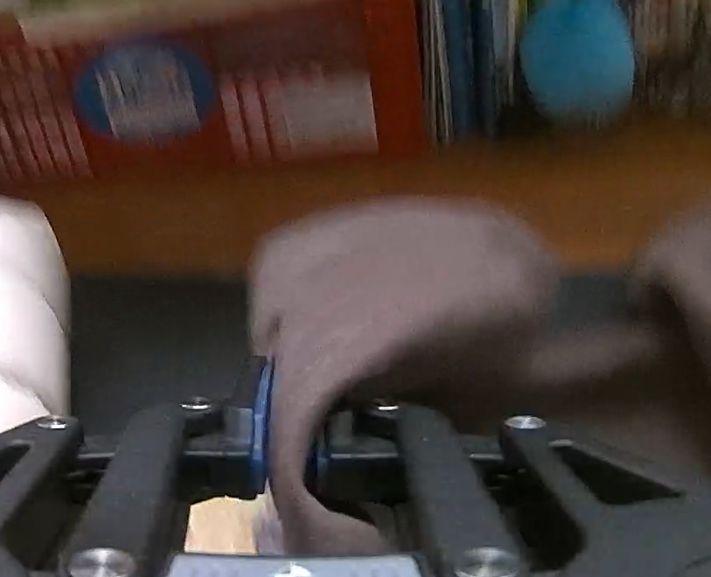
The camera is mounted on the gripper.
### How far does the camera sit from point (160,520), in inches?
2.8 inches

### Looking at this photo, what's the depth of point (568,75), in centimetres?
38.2 centimetres

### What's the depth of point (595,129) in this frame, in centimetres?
44.7 centimetres

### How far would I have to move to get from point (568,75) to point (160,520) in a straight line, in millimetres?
383 millimetres

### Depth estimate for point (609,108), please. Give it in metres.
0.396 metres

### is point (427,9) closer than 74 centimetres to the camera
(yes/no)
yes

